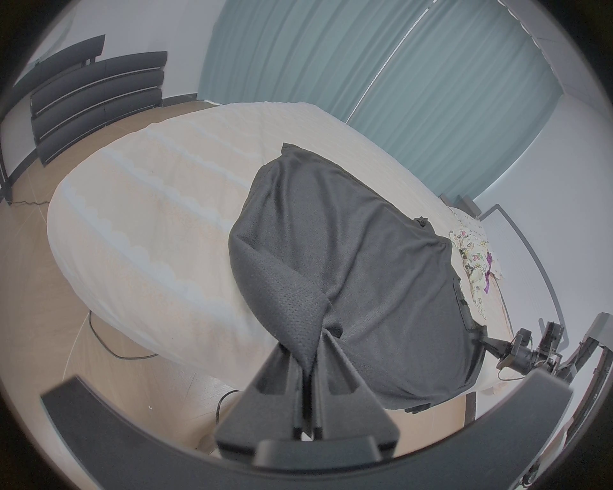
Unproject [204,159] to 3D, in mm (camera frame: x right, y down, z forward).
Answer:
(-145, -122, 200)

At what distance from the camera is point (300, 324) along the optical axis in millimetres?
79

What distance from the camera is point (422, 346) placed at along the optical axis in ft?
0.619

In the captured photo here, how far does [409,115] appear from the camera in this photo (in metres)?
1.078

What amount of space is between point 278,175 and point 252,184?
0.044 meters

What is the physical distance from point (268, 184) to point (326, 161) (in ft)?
0.639

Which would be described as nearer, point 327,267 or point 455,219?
point 327,267

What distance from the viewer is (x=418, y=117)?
1067mm

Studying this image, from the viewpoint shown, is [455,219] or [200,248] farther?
[455,219]

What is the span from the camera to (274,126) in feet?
1.277

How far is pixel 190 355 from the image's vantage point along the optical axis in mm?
102

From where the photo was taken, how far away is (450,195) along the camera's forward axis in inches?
59.86

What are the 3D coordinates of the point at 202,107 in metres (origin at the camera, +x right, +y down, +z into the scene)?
(-1.079, -1.436, 1.238)

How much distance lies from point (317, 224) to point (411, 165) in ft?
5.825

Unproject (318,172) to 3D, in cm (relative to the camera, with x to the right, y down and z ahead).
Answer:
(2.4, -14.1, 30.4)

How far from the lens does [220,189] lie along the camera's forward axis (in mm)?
185

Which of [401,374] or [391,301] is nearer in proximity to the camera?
[401,374]

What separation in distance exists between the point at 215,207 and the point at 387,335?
0.250 metres

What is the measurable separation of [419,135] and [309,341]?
73.50 inches

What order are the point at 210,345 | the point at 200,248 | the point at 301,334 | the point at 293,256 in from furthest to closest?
the point at 293,256 > the point at 200,248 > the point at 210,345 > the point at 301,334

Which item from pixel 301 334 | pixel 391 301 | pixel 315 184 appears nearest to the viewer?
pixel 301 334

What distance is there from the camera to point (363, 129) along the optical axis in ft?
4.231

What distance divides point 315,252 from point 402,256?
0.192m
